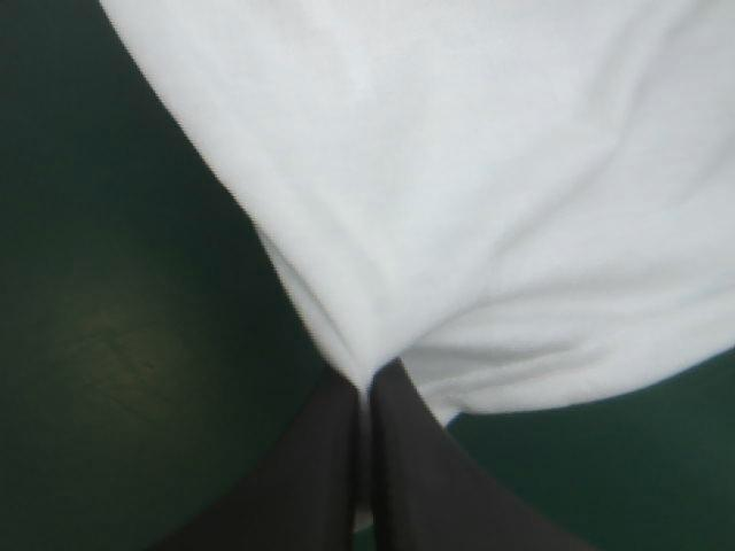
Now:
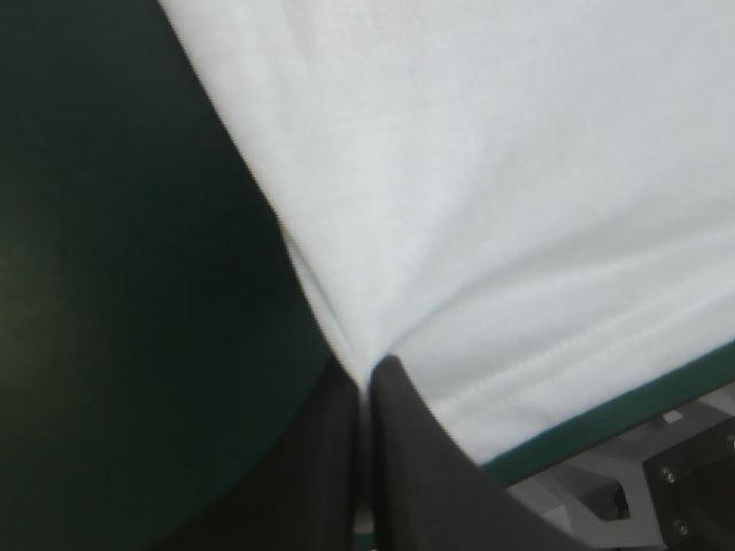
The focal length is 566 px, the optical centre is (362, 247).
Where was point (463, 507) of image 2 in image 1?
on the gripper
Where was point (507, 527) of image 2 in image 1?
on the gripper
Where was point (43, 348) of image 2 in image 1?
out of view
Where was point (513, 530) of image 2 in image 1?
on the gripper
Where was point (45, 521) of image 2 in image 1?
out of view
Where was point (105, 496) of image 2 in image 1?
out of view
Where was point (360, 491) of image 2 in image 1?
on the gripper
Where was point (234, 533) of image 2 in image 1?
on the gripper
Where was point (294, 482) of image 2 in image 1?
on the gripper
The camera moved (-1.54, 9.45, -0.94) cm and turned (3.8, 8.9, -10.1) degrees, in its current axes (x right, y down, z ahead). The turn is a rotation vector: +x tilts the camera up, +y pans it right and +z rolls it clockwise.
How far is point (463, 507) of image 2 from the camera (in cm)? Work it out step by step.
In image 1: it moves with the camera, so can't triangulate
Estimated depth ~ 6.6 cm
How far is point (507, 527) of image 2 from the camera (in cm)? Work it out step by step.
In image 1: it moves with the camera, so can't triangulate
Estimated depth ~ 6.2 cm
